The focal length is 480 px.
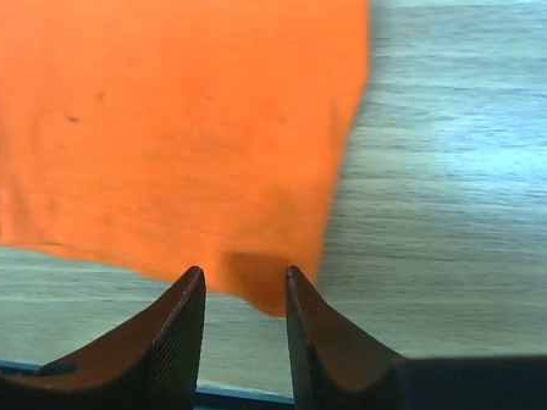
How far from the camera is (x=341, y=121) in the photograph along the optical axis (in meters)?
0.149

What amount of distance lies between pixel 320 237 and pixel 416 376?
13.0cm

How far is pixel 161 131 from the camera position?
158mm

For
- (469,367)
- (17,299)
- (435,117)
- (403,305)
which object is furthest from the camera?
(17,299)

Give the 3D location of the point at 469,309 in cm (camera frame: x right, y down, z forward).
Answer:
(6.8, 3.6, 16.5)

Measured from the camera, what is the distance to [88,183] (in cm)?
16.9

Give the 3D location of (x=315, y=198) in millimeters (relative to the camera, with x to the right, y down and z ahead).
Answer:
(14, -2, 157)

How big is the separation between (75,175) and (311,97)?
88mm

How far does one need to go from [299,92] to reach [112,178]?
72 mm

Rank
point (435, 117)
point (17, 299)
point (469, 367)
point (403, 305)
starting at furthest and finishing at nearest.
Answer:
point (17, 299) → point (403, 305) → point (435, 117) → point (469, 367)

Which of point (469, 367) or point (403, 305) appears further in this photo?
point (403, 305)

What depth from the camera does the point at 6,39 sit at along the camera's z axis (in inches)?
6.14

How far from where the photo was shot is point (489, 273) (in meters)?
0.160

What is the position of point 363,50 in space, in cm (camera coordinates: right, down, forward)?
(2.6, -4.5, 14.1)

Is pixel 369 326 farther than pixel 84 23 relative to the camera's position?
Yes

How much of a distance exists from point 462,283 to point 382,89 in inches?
2.79

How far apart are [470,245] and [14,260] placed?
0.175 meters

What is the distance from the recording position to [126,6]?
147 mm

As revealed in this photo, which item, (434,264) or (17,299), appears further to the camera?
(17,299)

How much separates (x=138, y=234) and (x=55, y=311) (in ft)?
0.199

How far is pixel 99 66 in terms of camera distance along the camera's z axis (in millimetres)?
154

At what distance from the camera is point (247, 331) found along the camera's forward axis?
18.4 centimetres

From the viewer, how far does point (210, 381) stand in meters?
0.196
